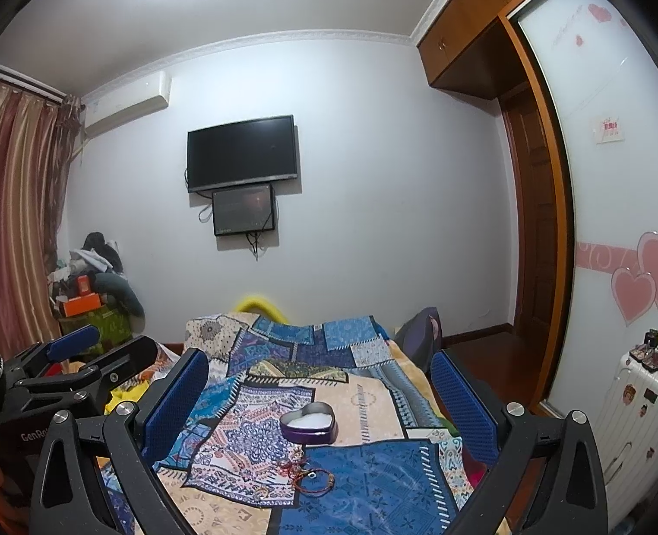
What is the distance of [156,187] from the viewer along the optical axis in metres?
1.539

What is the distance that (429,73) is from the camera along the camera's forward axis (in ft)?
5.101

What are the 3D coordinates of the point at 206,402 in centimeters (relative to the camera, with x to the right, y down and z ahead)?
(-25.7, 28.4, 46.6)

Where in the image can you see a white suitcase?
[627, 406]

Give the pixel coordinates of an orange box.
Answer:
(81,304)

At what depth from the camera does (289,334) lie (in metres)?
1.078

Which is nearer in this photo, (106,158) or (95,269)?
(95,269)

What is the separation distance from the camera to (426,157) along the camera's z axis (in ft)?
5.569

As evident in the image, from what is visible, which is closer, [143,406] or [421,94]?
[143,406]

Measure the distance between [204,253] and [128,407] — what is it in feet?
5.733

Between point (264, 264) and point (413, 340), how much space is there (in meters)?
1.072

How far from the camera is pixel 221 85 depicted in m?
1.493

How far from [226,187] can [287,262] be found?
628 mm

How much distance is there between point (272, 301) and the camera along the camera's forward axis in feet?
5.617

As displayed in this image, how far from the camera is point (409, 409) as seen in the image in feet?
1.474

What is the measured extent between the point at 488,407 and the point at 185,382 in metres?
0.115

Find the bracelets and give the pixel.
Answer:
(314, 482)

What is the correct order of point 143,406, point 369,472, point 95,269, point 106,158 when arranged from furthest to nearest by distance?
1. point 106,158
2. point 95,269
3. point 369,472
4. point 143,406

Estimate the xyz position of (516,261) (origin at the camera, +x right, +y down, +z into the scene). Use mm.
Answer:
(1553, -67, 1808)

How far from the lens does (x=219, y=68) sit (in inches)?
57.81
